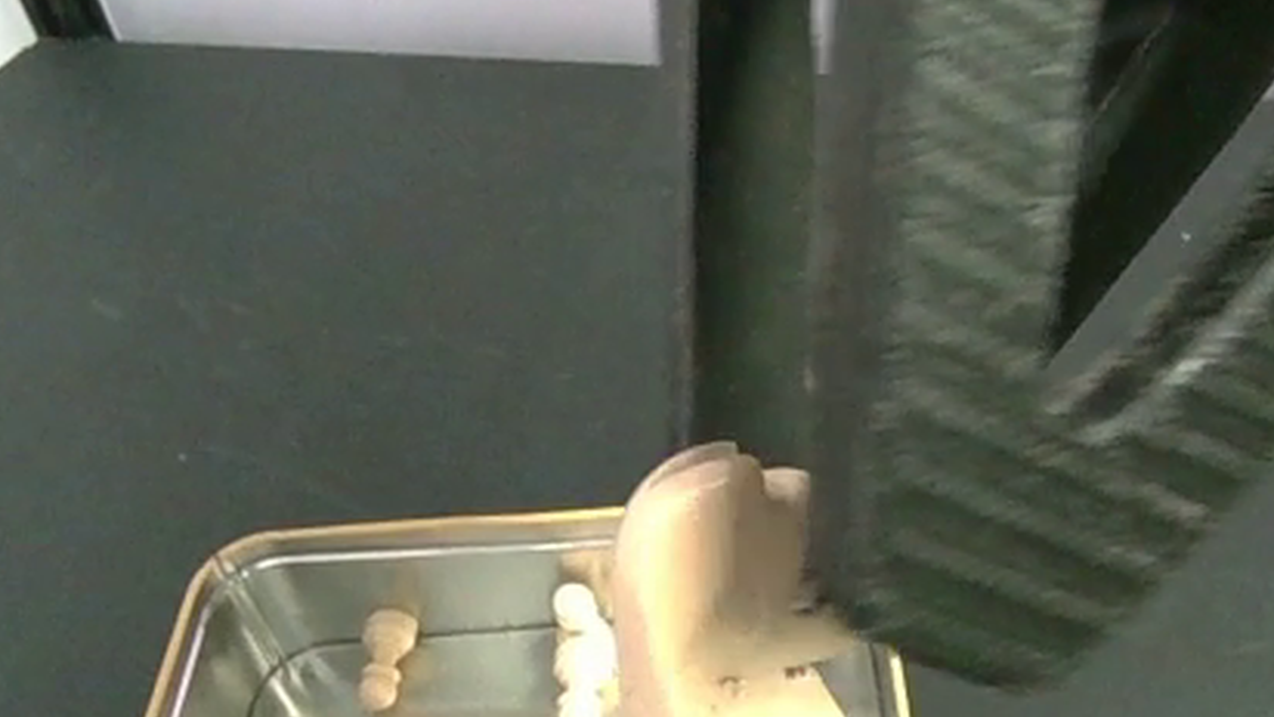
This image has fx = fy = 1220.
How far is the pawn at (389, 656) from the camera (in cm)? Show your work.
Physical size ≈ 2.8 cm
Edges: (386, 710), (392, 611)
Size in the image = √((392 - 386)² + (710 - 611)²) = 99 px
Distance = focal length · physical size / size in the image = 1220 · 2.8 / 99 = 34.5 cm
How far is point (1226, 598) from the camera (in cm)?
36.7
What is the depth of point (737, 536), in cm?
7.7
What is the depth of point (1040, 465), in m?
0.063
